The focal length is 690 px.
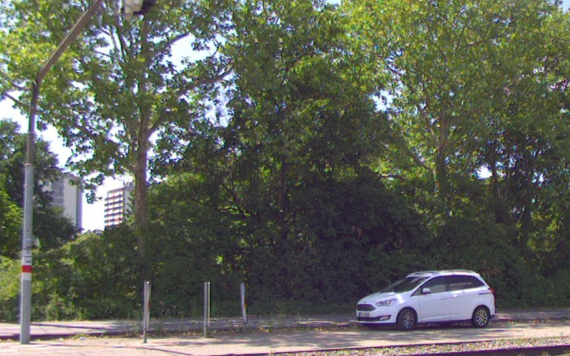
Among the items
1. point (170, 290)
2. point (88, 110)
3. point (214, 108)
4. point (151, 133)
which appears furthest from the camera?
point (151, 133)

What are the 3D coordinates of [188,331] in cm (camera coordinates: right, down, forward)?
(-225, 347, 1606)

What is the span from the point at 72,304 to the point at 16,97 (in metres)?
6.88

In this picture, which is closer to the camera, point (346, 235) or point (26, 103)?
point (26, 103)

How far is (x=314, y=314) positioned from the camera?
2027 cm

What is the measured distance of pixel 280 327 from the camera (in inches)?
679

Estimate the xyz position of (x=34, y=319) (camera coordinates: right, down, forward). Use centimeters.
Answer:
(-638, 350, 1777)

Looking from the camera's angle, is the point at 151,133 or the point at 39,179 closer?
the point at 151,133

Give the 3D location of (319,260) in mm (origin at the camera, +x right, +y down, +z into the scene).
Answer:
(1225, 2794, 24038)

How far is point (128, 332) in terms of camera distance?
15726mm

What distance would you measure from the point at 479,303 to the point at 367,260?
5974mm

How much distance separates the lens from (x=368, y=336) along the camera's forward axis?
566 inches

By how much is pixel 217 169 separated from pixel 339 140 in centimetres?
456

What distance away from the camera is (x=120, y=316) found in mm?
18926

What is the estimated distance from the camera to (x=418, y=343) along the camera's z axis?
40.6 feet

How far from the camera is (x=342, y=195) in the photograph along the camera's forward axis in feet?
82.0

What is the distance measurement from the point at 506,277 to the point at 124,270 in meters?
16.8

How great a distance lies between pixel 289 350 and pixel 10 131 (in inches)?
3013

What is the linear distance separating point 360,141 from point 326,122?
1.50 metres

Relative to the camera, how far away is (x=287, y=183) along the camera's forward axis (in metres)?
25.9

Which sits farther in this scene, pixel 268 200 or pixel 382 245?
pixel 382 245

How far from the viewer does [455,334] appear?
14.9 metres

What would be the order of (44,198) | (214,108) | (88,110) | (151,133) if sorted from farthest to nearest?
1. (44,198)
2. (151,133)
3. (214,108)
4. (88,110)
